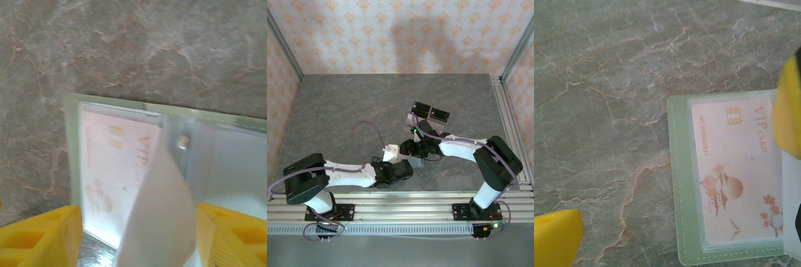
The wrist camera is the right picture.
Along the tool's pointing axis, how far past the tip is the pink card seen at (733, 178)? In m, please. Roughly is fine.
0.04m or so.

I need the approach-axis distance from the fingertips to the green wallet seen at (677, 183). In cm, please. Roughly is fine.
Still 4cm.

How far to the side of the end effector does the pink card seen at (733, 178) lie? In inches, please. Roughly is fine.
Approximately 1in right.

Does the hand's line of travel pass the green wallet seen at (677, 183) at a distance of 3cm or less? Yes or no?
Yes.

